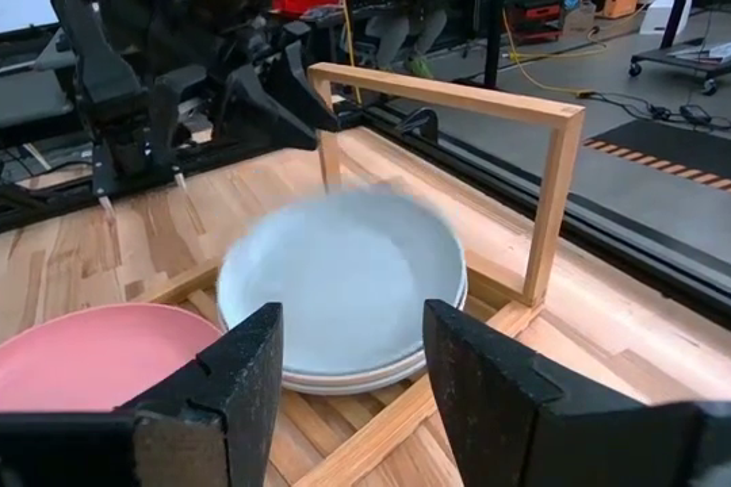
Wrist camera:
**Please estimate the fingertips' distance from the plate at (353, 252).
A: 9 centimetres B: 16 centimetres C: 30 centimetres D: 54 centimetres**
C

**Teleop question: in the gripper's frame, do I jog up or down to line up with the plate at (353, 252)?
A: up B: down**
B

